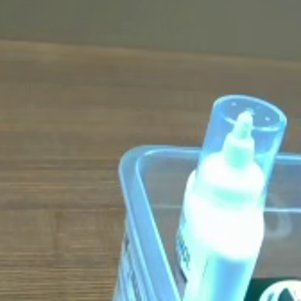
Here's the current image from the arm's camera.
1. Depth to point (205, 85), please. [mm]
599
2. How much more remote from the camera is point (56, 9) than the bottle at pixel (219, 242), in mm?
355
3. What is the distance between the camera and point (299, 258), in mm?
344
